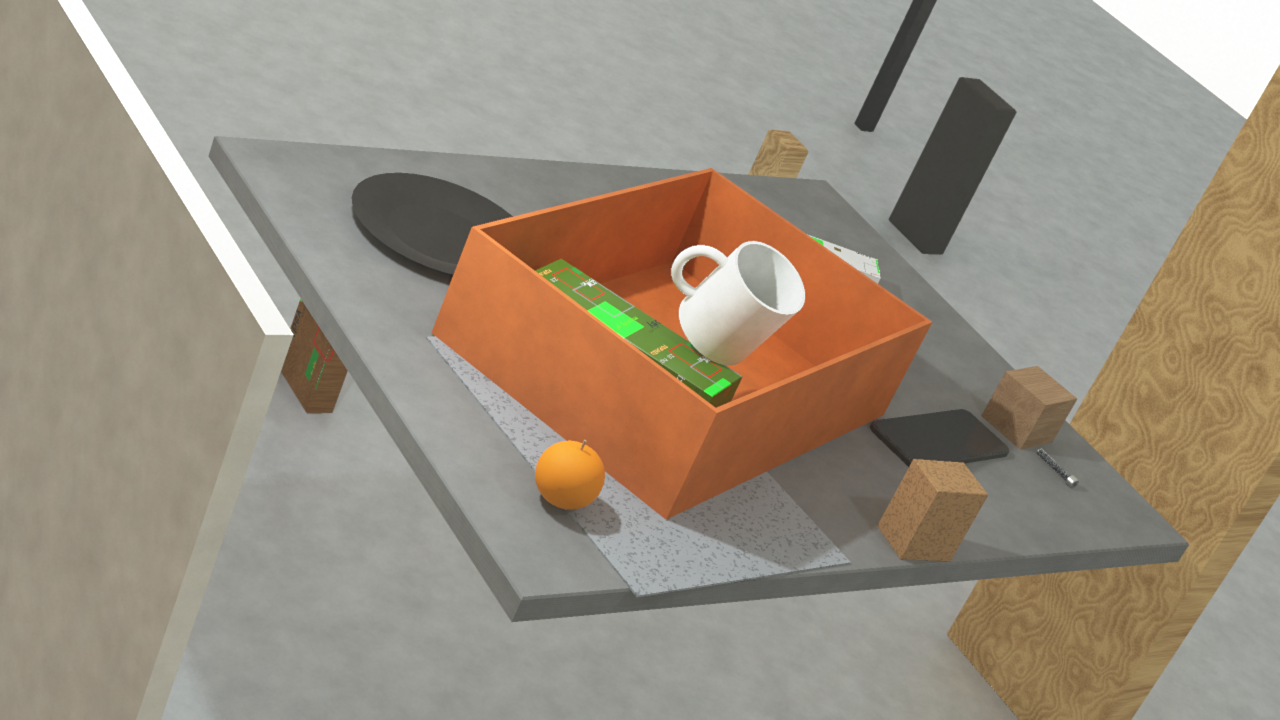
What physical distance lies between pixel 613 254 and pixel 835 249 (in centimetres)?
33.8

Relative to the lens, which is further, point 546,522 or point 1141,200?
point 1141,200

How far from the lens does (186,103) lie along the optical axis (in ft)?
13.278

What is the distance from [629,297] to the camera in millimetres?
2128

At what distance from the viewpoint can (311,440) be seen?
10.681 ft

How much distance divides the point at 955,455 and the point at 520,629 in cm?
112.0

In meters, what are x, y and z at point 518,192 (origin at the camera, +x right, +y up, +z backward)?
(-0.134, 0.184, -2.248)

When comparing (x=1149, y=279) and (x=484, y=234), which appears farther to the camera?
(x=1149, y=279)

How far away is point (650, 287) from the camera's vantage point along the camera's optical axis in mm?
2165

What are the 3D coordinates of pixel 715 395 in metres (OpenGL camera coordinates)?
(0.069, -0.033, -1.876)

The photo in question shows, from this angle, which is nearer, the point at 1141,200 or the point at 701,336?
the point at 701,336

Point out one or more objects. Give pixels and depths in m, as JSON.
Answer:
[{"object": "phone", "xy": [939, 437], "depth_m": 2.119}, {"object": "mug", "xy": [731, 306], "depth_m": 1.875}]

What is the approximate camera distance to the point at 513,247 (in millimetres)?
1941

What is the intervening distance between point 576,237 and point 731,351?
0.222 metres

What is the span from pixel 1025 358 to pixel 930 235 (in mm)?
416

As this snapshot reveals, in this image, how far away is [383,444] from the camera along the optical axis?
332.1 centimetres

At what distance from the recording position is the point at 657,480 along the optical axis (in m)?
1.807

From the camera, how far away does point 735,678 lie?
315.0 cm
